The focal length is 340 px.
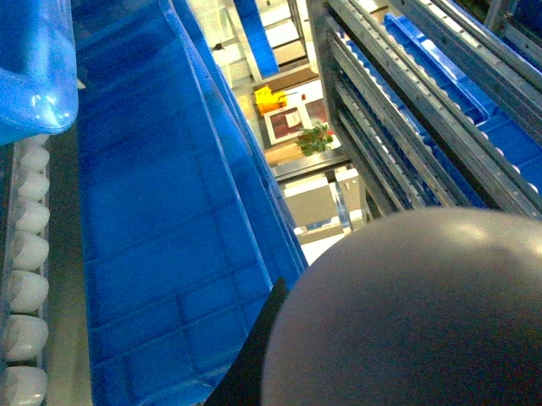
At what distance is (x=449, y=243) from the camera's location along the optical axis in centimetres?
6.8

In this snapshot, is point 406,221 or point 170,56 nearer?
point 406,221

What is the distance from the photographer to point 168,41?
44.1 centimetres

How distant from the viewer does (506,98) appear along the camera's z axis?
0.393m

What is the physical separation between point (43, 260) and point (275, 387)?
28.9 centimetres

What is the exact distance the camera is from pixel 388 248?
0.073 meters

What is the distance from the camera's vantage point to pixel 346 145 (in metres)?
1.253

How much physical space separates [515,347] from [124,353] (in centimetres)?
28.1

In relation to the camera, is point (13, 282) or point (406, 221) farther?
point (13, 282)

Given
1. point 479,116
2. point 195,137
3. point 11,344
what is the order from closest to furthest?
1. point 11,344
2. point 195,137
3. point 479,116

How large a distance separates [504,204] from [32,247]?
565 mm

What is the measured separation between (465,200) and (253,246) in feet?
1.826

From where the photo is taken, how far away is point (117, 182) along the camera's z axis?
350 mm

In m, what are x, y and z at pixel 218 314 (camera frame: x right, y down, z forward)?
(-0.047, 0.078, 0.263)

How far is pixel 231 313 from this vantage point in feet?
0.854

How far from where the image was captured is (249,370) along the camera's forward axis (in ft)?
0.270

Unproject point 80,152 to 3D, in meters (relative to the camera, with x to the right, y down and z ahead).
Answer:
(-0.225, -0.069, 0.383)

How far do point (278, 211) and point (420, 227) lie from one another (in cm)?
67.4

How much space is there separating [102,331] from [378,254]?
27.9 cm

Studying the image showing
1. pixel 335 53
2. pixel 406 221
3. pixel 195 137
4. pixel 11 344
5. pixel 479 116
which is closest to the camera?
pixel 406 221

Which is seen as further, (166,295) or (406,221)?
(166,295)

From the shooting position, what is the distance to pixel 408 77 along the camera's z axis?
0.603 m

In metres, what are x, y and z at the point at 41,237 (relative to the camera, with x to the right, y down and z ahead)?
(-0.209, 0.021, 0.298)
